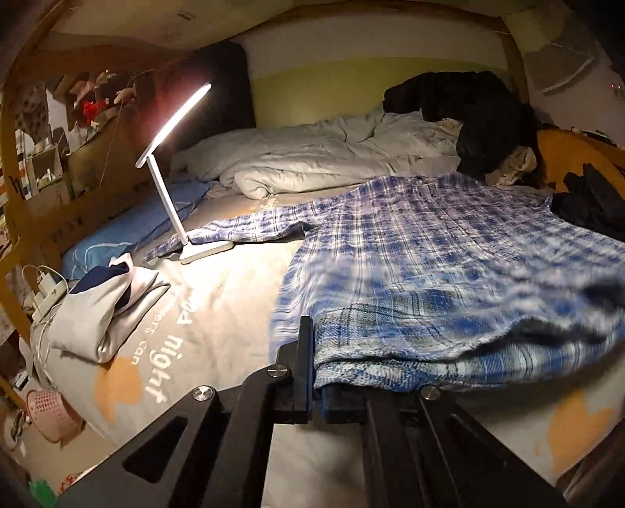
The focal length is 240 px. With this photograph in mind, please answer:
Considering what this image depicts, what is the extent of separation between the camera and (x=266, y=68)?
0.933 m

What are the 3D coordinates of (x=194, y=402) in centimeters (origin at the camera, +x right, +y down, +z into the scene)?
(-3.7, 4.4, 5.9)

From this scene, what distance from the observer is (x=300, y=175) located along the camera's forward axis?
2.689ft

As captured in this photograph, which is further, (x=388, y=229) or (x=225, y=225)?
(x=225, y=225)

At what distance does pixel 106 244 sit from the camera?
56.0 cm

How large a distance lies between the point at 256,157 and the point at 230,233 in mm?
503

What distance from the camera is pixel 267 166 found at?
849 millimetres

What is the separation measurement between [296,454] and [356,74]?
1.362 meters

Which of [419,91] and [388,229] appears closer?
[388,229]

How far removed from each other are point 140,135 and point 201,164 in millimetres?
475

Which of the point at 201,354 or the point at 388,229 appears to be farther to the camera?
the point at 388,229

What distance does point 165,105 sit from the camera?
963 mm

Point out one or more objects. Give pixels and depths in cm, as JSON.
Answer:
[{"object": "blue plaid shirt", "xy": [422, 250], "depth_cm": 38.2}, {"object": "lit desk lamp", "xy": [166, 198], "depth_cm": 44.7}, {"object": "bed sheet", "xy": [219, 297], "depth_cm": 36.4}]

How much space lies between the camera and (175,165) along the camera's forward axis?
3.427 ft

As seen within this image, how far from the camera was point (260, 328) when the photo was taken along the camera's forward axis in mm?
296

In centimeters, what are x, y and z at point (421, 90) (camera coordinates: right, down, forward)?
(47.7, -75.0, 77.5)

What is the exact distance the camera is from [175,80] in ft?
2.889

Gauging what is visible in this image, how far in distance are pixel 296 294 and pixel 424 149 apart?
2.732 ft
